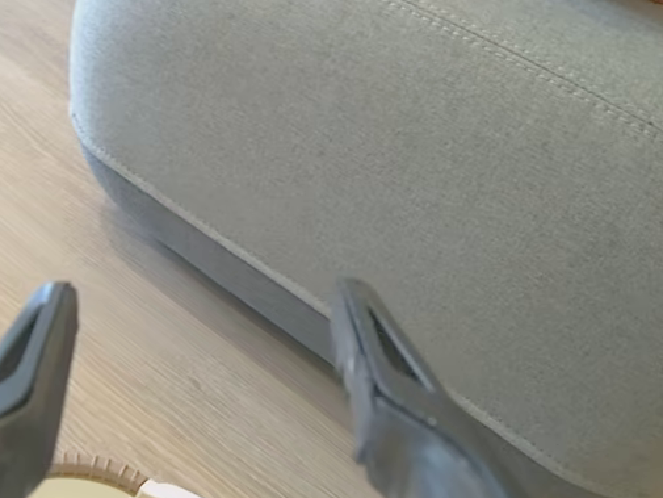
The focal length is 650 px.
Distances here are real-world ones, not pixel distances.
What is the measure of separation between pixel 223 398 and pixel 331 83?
11.33 inches

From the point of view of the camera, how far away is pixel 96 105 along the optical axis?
1.652 feet

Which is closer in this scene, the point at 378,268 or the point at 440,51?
the point at 440,51

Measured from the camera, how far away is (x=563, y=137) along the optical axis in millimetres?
372

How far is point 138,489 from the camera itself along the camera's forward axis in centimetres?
31.3

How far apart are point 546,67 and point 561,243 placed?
99 mm

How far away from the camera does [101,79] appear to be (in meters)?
0.49

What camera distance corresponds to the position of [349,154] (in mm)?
421

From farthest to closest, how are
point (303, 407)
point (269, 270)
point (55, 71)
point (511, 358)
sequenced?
point (55, 71)
point (303, 407)
point (269, 270)
point (511, 358)

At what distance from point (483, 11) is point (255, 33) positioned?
0.460 feet

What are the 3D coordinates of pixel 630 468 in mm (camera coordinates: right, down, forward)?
(191, 142, 454)

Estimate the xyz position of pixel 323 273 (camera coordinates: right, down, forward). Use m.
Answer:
(-0.007, 0.018, 0.476)

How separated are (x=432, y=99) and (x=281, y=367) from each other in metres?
0.30

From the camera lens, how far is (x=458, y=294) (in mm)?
433

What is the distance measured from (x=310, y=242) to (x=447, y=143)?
0.411 ft

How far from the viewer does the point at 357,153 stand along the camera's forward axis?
0.42 meters

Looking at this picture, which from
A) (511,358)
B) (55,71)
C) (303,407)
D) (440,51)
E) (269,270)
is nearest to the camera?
(440,51)

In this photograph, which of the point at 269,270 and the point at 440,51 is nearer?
the point at 440,51

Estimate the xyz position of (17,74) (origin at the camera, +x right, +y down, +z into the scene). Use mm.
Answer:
(-395, -221, 750)

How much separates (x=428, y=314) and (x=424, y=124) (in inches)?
5.17

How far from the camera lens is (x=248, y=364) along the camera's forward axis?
581mm

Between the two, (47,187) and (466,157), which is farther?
(47,187)

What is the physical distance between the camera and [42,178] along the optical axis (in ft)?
2.12
